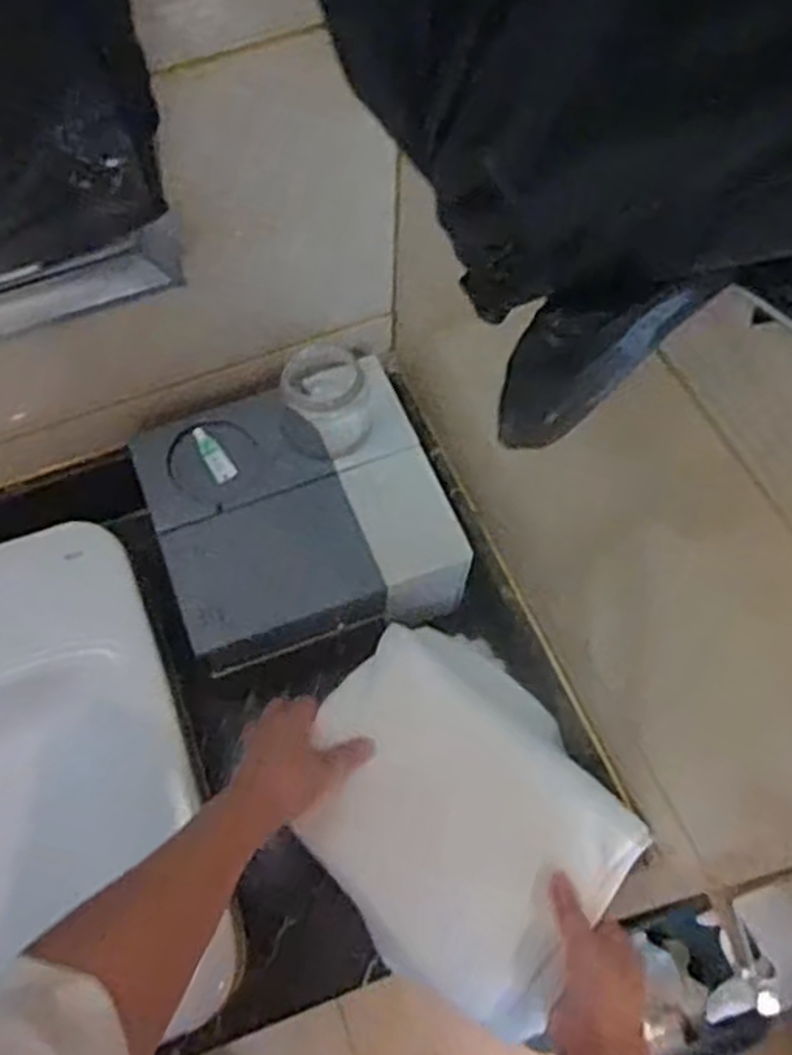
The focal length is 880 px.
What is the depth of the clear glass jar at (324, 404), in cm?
79.5
